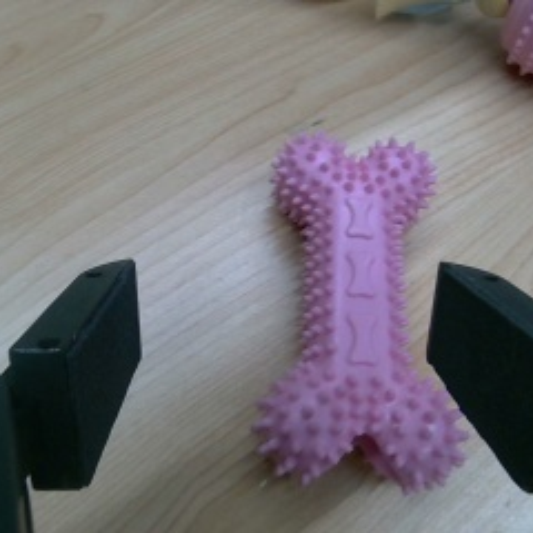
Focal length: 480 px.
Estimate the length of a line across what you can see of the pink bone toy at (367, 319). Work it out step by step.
True size ≈ 10.2 cm
Edges: (359, 448), (380, 143)
Apparent size = √((380 - 359)² + (448 - 143)²) = 306 px
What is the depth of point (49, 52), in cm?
22.5
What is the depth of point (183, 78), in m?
0.220
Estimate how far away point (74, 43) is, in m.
0.228
